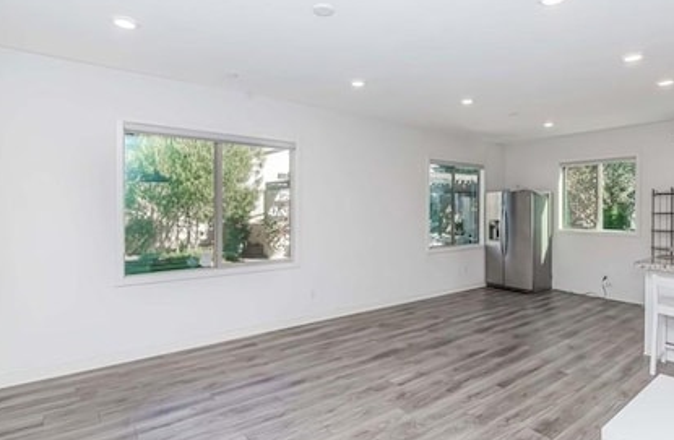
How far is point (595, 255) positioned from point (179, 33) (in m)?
6.52

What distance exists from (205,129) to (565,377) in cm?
404

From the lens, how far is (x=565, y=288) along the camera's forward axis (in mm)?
6728

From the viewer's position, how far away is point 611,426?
1824 mm

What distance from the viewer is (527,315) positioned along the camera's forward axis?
5264 millimetres

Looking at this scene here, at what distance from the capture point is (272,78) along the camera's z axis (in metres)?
3.93

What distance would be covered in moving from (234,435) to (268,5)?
2.68 metres

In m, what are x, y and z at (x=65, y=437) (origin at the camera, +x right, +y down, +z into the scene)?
(-1.66, 1.34, 2.62)

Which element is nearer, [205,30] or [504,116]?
[205,30]

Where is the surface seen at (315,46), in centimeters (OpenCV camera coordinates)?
(-15, -133, 311)

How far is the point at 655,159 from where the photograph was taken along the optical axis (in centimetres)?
565

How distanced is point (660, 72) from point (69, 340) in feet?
18.6

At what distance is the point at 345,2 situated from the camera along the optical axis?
2.45 metres

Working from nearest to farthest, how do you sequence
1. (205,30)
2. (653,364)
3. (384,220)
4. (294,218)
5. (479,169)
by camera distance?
1. (205,30)
2. (653,364)
3. (294,218)
4. (384,220)
5. (479,169)

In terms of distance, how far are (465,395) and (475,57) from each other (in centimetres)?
269

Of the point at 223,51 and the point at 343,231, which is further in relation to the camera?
the point at 343,231

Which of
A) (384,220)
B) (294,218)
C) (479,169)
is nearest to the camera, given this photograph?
(294,218)

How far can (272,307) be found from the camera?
4.73 m

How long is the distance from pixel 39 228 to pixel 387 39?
3159 millimetres

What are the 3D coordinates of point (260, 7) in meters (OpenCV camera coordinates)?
(-0.47, -1.32, 2.54)

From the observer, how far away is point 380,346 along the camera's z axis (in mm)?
4186

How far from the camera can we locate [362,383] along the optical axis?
3320 millimetres

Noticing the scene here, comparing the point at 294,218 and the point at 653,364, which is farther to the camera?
the point at 294,218
